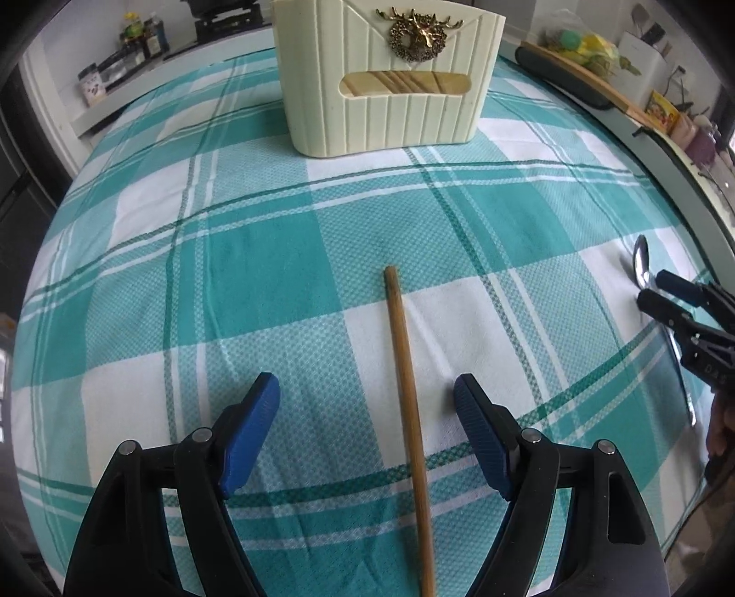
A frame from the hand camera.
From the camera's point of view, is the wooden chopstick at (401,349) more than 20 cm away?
Nope.
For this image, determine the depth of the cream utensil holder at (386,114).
16.2 cm.
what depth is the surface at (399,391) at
11.6 cm.
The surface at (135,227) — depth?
15.8 cm.
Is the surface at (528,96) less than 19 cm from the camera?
Nope.
